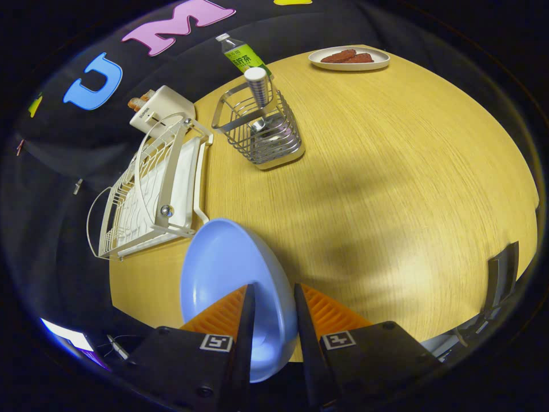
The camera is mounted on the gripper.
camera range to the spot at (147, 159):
48.6cm
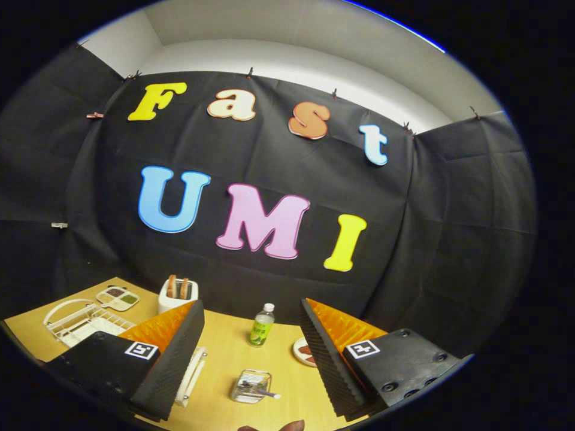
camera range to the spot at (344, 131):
89.3cm
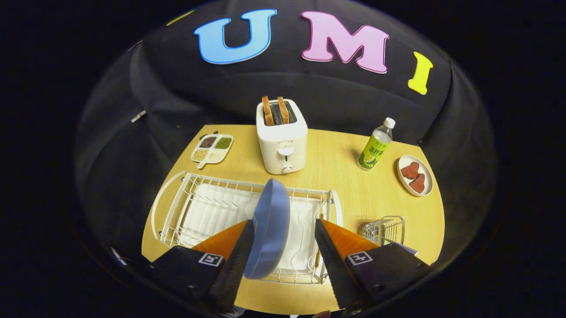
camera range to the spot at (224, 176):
39.9cm
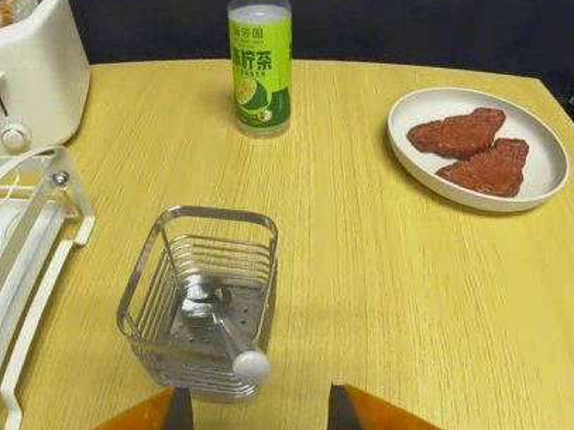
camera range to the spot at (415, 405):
25.0cm
